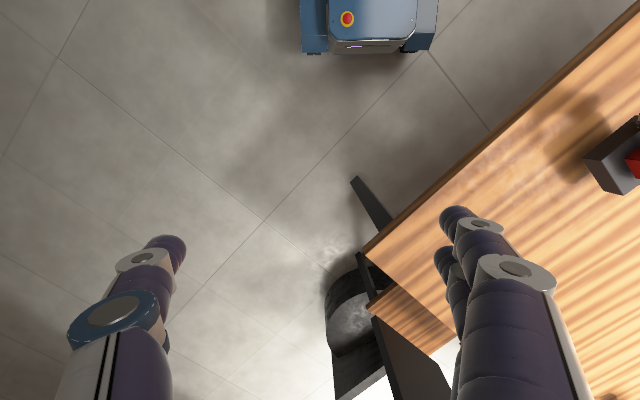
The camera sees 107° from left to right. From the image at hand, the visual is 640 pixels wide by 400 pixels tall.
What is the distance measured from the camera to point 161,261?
0.322 ft

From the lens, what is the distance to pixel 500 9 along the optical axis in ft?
3.544

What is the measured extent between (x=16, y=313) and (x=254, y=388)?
1.640 m

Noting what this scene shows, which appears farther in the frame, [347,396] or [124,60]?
[347,396]

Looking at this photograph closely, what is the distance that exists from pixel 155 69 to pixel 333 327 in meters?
1.601

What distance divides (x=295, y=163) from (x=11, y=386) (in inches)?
104.82

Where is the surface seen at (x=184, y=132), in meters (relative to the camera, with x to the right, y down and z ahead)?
(-0.687, -0.342, 1.207)

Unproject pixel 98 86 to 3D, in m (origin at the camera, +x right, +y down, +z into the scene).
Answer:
(-1.050, -0.538, 1.128)

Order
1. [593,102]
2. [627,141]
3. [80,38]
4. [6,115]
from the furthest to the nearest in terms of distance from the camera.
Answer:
[6,115]
[80,38]
[593,102]
[627,141]

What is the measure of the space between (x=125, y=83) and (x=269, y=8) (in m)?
0.762

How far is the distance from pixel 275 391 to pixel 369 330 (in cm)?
110.0

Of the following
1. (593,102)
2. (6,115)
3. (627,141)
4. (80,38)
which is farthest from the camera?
(6,115)

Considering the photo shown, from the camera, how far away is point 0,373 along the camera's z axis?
1.688m

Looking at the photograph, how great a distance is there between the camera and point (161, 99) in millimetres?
1154

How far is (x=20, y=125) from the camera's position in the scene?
117.2cm

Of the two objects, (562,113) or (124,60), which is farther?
(124,60)

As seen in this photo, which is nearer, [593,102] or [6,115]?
[593,102]

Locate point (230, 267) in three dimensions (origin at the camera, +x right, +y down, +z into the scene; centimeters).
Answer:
(-55.3, 41.7, 146.9)

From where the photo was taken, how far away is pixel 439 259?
12.4 cm

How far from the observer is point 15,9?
3.358 ft

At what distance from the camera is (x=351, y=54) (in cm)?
106.9

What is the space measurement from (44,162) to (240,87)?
1.103 m

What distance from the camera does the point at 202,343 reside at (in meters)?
1.658
